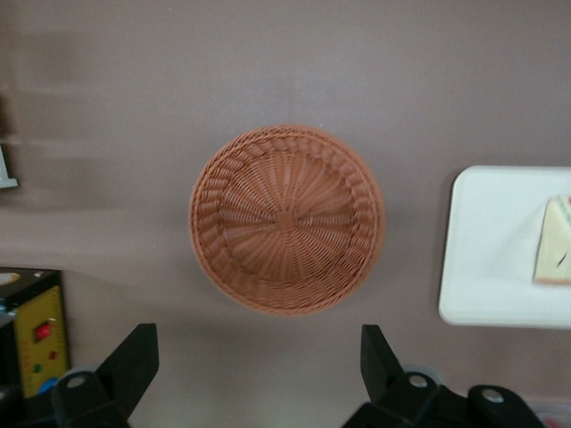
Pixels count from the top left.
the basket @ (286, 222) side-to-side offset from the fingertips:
Right: 0.013 m
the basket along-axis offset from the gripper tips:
0.395 m
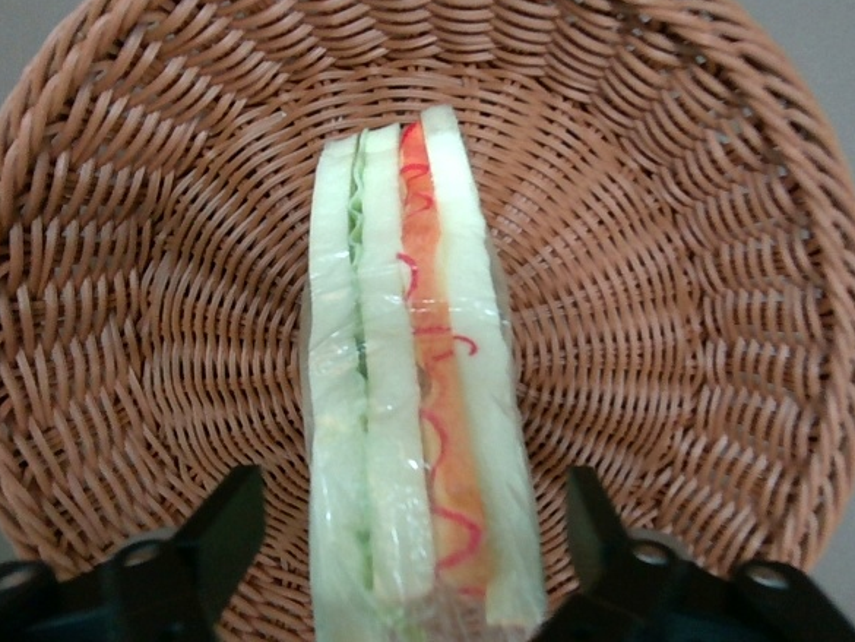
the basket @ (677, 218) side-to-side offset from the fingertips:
Right: 0.093 m
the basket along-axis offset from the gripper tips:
0.059 m
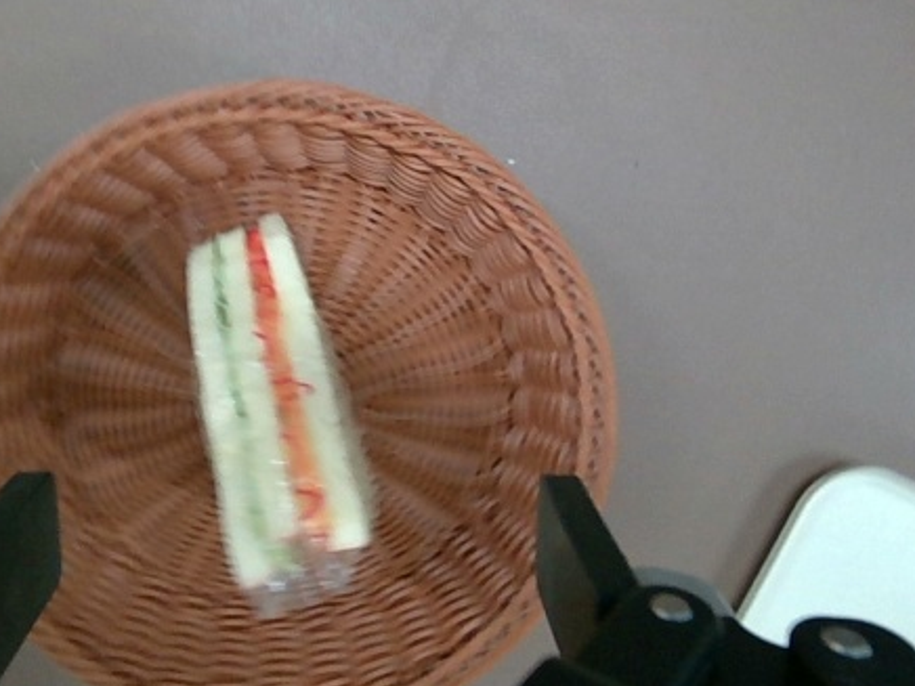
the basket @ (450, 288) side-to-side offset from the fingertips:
Right: 0.054 m
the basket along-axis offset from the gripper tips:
0.223 m
